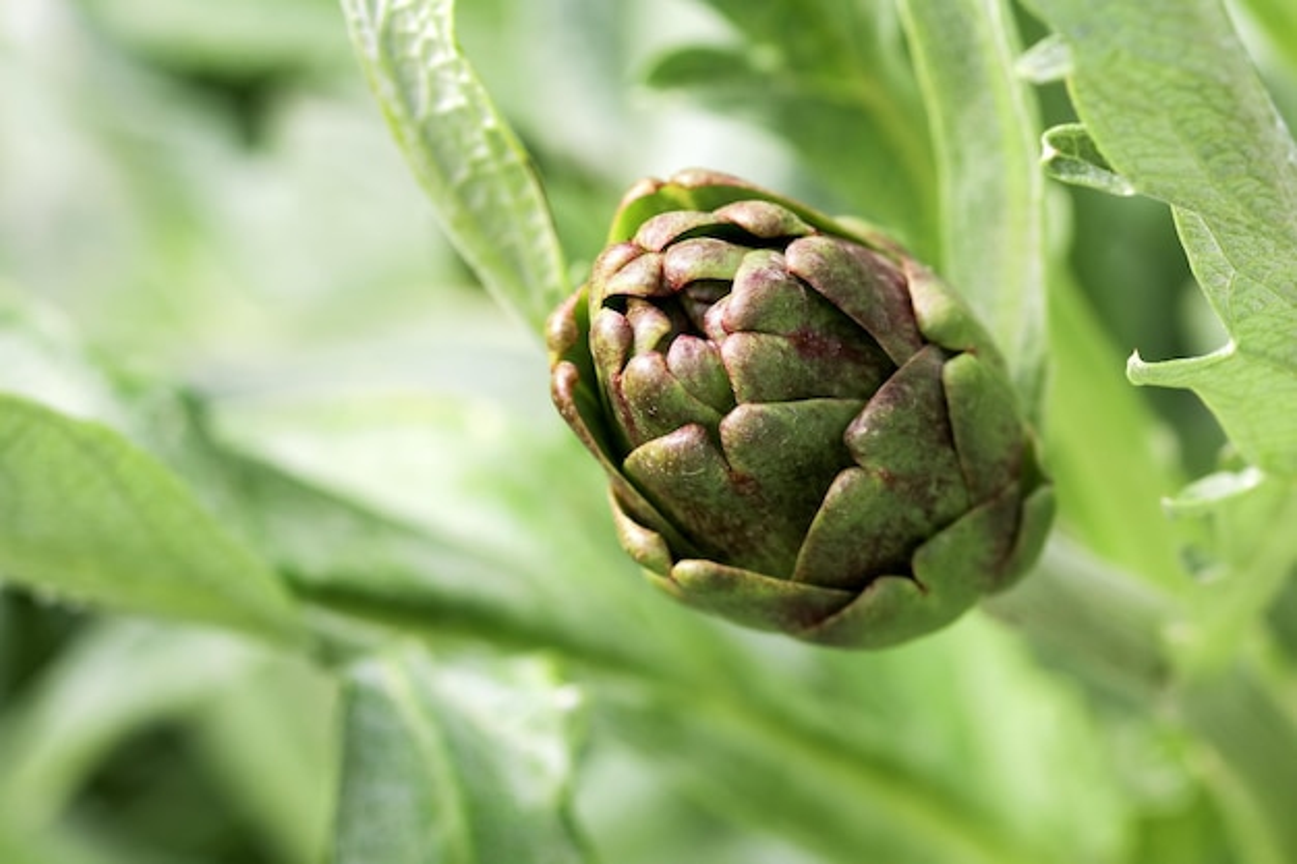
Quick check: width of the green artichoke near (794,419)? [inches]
3.1 inches
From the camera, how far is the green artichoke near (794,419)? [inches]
16.9 inches
